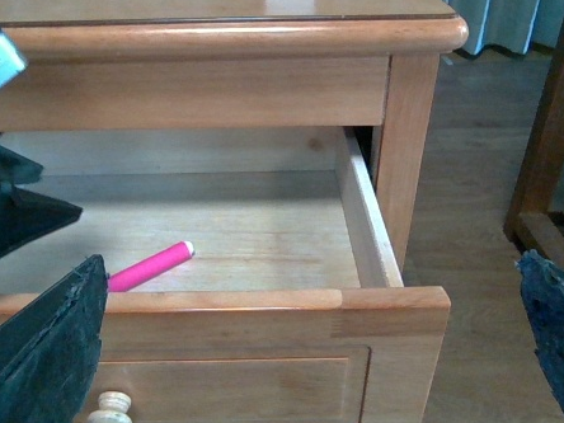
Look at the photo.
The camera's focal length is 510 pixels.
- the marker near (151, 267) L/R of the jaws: Left.
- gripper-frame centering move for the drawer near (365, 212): Right: 0.067 m / down: 0.158 m.
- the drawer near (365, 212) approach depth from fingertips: 0.231 m.
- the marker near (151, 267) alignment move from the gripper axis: Left: 0.101 m / down: 0.219 m.
